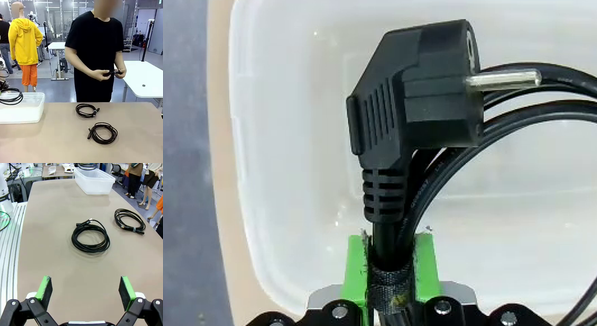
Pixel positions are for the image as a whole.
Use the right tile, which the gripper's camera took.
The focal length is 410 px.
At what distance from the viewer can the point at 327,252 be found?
0.996ft

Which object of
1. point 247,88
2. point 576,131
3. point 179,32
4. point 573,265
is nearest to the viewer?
point 247,88

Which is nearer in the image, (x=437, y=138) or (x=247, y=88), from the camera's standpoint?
(x=437, y=138)

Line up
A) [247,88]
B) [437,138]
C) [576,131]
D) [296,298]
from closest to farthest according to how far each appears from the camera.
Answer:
[437,138] → [247,88] → [296,298] → [576,131]

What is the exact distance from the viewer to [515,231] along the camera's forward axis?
33.7 cm

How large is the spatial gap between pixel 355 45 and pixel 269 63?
0.087 metres

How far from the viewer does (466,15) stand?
289 millimetres

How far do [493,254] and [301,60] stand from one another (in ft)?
0.748

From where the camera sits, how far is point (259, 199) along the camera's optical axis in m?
0.230

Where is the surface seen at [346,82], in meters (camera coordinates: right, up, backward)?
(-0.026, 0.063, -0.314)

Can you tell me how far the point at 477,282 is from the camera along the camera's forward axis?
13.73 inches

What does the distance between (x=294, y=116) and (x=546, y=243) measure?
239 millimetres

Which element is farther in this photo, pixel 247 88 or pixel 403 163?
pixel 247 88

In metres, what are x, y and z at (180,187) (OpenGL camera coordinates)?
(-0.693, -0.084, -1.296)

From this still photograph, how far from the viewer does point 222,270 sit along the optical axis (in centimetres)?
134.7

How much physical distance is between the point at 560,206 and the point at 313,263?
0.212 m

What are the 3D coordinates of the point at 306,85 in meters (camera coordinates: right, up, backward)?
(-0.057, 0.060, -0.308)

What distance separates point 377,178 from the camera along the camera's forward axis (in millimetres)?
130

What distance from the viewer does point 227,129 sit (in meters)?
0.336

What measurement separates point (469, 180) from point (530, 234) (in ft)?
0.251

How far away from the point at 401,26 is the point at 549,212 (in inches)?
7.82

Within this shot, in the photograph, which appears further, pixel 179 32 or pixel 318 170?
pixel 179 32

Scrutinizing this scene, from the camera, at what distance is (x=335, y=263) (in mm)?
295
